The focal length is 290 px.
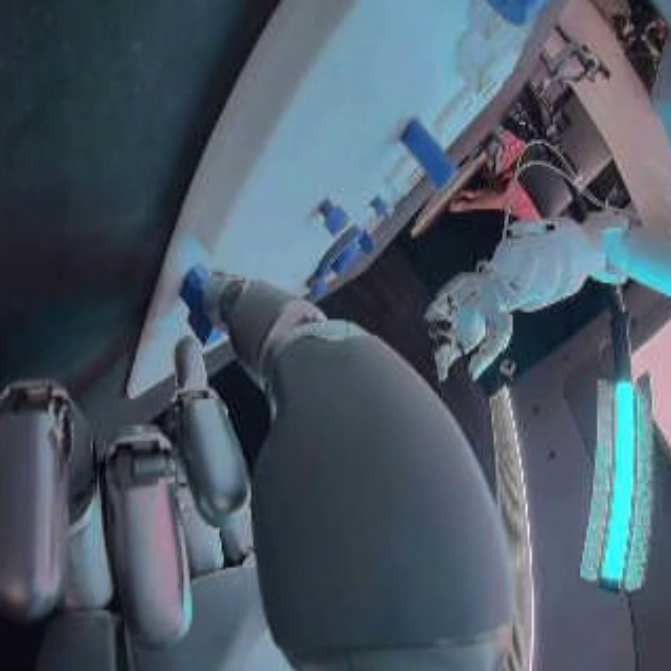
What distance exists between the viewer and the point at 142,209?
0.267 ft

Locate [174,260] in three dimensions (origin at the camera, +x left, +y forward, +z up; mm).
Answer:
(66, 106, 28)

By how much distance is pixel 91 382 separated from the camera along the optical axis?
11.1 centimetres

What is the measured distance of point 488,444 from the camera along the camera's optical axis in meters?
2.136

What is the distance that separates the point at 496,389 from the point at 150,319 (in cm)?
332.0

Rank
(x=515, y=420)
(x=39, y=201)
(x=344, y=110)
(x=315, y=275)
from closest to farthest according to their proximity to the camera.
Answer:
1. (x=39, y=201)
2. (x=344, y=110)
3. (x=315, y=275)
4. (x=515, y=420)

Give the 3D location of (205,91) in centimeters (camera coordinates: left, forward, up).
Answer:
(3.5, 7.2, 6.2)

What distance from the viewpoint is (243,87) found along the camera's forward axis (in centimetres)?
7.6

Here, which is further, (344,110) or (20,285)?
(344,110)

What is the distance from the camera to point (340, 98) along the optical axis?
9.6 centimetres

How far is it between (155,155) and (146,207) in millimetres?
17

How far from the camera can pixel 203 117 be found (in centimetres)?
7.8

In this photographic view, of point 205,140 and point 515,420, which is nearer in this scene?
point 205,140

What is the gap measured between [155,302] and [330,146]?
97 millimetres

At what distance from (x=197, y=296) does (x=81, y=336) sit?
5.4cm

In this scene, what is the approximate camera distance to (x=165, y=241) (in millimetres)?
102

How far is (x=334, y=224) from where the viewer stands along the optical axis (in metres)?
0.154

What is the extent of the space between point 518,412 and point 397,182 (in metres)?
2.722

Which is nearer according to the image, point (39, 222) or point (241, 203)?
point (39, 222)

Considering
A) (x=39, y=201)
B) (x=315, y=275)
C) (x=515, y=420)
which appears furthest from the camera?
(x=515, y=420)

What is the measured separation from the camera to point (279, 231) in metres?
0.138

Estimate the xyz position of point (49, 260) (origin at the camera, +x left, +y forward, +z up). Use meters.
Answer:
(0.083, 0.057, 0.023)

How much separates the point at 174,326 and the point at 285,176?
92 mm
